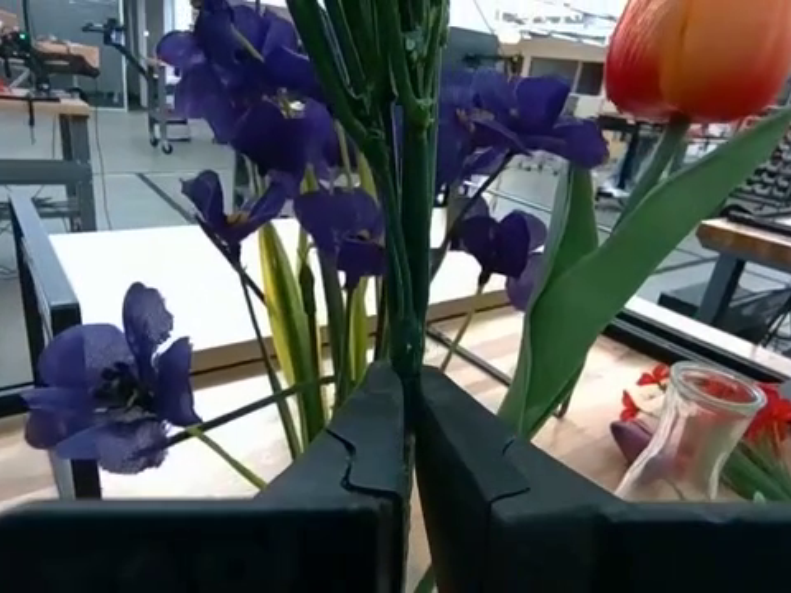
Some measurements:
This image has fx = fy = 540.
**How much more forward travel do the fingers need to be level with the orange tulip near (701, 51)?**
Around 19 millimetres forward.

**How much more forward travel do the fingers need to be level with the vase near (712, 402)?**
Around 146 millimetres forward.

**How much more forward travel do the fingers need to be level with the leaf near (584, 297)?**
Around 19 millimetres forward.

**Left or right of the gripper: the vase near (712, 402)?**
Right, that's it.

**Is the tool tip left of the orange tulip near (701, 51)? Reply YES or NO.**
YES

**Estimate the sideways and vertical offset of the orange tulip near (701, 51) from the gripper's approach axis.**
Shift 57 millimetres right and 66 millimetres up.

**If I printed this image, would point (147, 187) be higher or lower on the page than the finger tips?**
Point (147, 187) is higher in the image.

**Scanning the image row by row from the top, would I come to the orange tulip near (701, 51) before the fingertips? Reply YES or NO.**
YES.

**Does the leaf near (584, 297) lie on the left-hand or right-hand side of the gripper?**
For the leaf near (584, 297), it's right.

